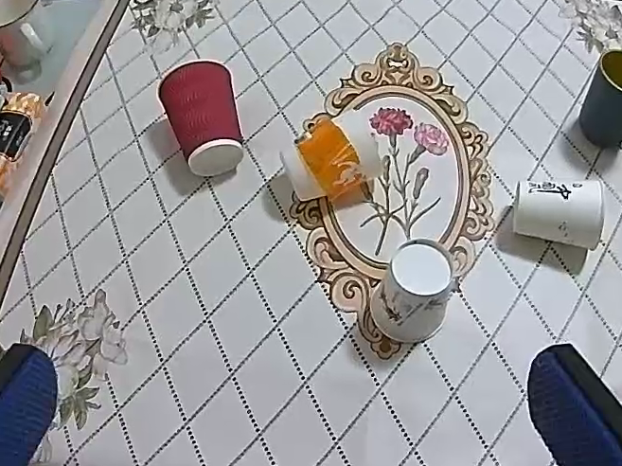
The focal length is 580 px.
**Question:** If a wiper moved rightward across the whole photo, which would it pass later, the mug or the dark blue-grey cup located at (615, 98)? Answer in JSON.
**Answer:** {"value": "the dark blue-grey cup"}

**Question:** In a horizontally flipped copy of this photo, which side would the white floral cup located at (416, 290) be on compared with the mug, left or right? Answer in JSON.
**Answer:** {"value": "left"}

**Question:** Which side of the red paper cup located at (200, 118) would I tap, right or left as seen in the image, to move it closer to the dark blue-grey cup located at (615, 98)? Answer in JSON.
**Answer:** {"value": "left"}

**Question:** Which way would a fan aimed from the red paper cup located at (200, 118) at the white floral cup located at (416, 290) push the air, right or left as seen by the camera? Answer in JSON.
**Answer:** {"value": "right"}

